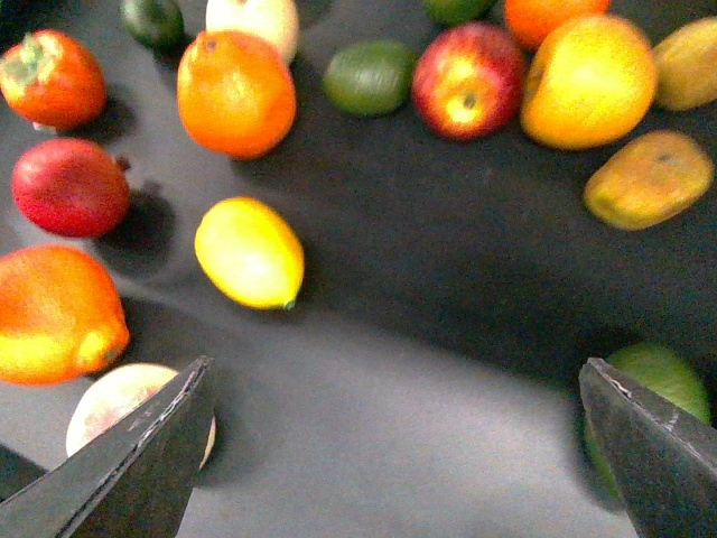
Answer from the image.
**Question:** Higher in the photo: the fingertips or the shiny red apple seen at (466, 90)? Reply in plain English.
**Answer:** The shiny red apple seen at (466, 90) is higher in the photo.

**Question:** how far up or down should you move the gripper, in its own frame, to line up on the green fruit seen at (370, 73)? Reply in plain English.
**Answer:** The up/down offset of the green fruit seen at (370, 73) from the tool axis, in gripper coordinates, is 0.031 m up.

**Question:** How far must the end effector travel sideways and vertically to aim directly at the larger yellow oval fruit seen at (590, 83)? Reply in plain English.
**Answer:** To aim the arm at the larger yellow oval fruit seen at (590, 83), jog it 0.140 m to the right and 0.034 m up.

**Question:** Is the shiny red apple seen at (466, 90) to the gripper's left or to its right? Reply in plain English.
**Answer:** To reach the shiny red apple seen at (466, 90), the hand has to go right.

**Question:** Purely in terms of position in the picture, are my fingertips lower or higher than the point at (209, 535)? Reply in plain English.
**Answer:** In the picture, the fingertips appear higher than the point at (209, 535).

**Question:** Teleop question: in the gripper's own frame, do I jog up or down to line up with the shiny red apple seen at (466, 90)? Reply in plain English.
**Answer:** To aim directly at the shiny red apple seen at (466, 90), the end effector must shift, in its own frame, up.

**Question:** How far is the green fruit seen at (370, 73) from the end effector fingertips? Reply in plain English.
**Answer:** Right now, the green fruit seen at (370, 73) is 0.311 m from the gripper tips.

